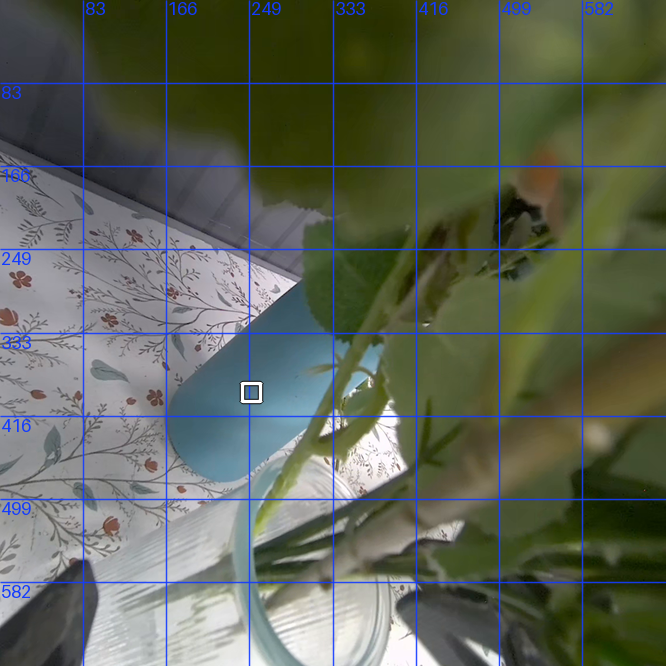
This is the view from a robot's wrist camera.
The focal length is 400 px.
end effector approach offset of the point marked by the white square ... 18.4 cm
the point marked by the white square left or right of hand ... Left
